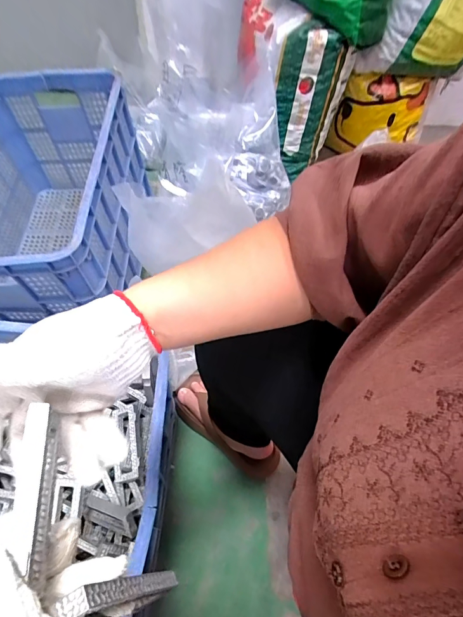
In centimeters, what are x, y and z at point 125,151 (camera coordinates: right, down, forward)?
(-22.7, -31.7, 85.8)

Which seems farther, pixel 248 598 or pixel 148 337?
pixel 248 598

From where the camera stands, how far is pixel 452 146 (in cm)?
22.7

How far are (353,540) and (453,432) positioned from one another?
0.08 metres

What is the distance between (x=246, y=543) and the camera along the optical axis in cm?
61.4

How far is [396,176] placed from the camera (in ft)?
0.87

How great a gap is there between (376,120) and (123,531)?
3.857ft

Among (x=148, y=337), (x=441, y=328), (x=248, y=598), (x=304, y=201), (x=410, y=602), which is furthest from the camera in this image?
(x=248, y=598)

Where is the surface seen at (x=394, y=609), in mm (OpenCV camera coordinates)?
(76, 140, 147)

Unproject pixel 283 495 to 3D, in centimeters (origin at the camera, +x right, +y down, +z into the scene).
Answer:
(10.3, 37.7, 66.6)

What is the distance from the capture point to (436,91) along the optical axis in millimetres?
1291

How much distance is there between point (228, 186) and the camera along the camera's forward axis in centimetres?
64.4

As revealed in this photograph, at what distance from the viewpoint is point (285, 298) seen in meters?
0.31

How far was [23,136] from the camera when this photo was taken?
95.6 cm

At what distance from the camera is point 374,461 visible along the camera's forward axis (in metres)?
0.20

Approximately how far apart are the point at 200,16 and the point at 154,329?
108.7cm

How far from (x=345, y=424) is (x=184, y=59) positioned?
112.8 centimetres

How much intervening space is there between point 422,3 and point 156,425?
110.2cm

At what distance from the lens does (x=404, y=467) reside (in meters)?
0.18

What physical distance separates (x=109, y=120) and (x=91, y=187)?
0.569 ft

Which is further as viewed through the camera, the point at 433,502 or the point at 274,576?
the point at 274,576

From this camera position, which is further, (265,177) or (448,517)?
(265,177)

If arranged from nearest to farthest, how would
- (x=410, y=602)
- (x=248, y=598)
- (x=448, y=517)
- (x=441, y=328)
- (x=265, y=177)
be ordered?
(x=410, y=602) → (x=448, y=517) → (x=441, y=328) → (x=248, y=598) → (x=265, y=177)
